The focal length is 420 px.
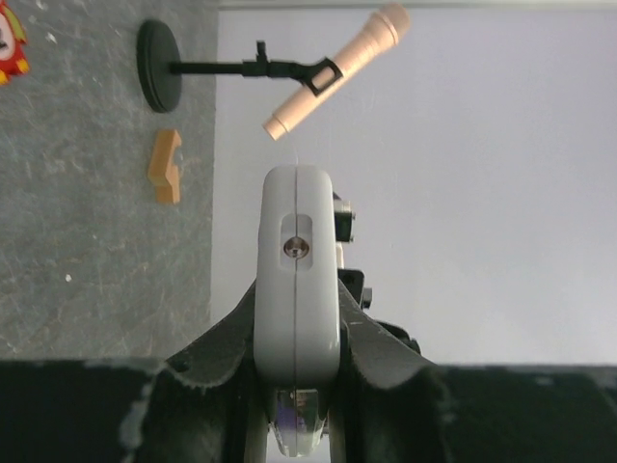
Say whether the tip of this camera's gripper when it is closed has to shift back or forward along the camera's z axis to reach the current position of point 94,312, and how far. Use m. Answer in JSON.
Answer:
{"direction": "forward", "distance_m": 0.262}

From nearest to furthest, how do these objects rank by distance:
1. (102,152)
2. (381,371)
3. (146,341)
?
(381,371) < (102,152) < (146,341)

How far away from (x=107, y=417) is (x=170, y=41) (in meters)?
0.61

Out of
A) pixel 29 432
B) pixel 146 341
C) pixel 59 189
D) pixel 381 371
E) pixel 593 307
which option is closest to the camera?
pixel 29 432

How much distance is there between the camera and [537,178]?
2.815 feet

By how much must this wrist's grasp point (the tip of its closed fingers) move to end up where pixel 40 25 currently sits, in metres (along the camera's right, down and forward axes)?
(-0.209, -0.183, 0.175)

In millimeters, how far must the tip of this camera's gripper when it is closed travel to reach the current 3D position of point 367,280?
737

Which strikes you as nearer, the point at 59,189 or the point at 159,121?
the point at 59,189

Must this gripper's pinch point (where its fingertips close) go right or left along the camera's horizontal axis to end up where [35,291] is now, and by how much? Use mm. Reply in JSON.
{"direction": "left", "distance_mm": 213}

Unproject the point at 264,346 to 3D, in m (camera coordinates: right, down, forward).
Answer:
(-0.008, 0.022, 0.077)

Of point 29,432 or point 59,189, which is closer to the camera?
point 29,432

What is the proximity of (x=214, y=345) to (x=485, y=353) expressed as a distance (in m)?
0.89

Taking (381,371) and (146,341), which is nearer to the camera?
(381,371)

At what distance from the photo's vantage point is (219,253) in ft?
2.88

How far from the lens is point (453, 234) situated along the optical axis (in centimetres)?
86.5

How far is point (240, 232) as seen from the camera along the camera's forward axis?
881mm

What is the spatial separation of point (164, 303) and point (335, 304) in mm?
558

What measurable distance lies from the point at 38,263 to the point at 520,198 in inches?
33.37

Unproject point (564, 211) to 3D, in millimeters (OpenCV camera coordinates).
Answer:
(526, -41, 854)

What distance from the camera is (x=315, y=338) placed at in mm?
78

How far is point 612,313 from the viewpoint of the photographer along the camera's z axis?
33.23 inches

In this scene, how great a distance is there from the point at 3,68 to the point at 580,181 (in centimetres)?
96.0

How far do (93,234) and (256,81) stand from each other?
1.940 ft

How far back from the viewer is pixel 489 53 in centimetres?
87.1

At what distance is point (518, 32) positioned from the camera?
86.9cm

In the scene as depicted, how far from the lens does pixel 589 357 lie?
0.84 meters

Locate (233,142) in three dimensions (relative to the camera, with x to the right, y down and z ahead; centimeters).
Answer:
(-16.0, -19.1, 88.7)
